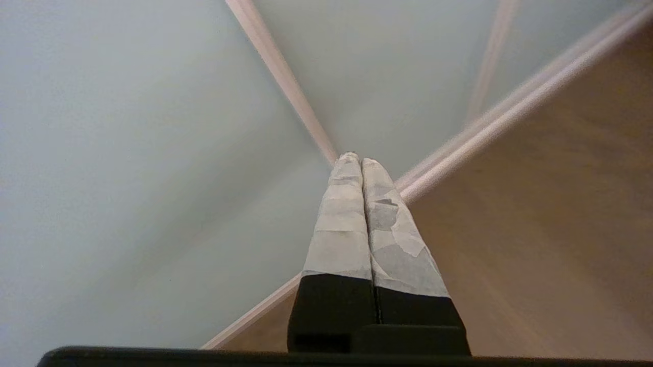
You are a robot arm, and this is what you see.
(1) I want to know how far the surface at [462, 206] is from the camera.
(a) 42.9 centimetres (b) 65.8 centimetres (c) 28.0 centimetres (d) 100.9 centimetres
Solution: d
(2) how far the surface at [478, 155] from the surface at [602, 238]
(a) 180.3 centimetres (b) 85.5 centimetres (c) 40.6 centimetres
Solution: c
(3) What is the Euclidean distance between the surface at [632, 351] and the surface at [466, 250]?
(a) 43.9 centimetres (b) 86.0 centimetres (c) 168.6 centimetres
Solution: a
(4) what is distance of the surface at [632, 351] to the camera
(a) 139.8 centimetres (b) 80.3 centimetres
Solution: b
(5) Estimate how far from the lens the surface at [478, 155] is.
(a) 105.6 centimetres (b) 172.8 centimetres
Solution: a
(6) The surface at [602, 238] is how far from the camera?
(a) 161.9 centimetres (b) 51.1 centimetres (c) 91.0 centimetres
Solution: c
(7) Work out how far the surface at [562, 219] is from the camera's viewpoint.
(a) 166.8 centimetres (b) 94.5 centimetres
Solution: b
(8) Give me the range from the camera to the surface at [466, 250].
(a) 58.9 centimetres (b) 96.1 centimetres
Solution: b
